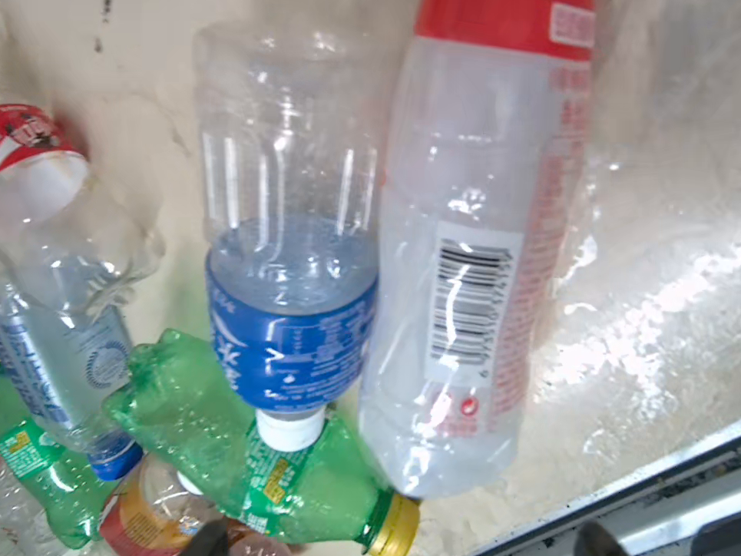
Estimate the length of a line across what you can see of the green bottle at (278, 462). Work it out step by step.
Physical size ≈ 15.3 cm
Edge pixels: (130, 380), (413, 538)
Size in pixels = √((413 − 130)² + (538 − 380)²) = 324 px
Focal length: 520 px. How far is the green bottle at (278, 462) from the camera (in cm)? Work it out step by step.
Distance = focal length × physical size / size in pixels = 520 × 15.3 / 324 = 24.6 cm
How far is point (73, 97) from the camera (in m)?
0.272
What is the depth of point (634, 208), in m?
0.162
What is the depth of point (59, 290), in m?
0.245
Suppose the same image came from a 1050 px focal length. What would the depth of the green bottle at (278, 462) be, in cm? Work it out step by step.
Distance = focal length × physical size / size in pixels = 1050 × 15.3 / 324 = 49.6 cm
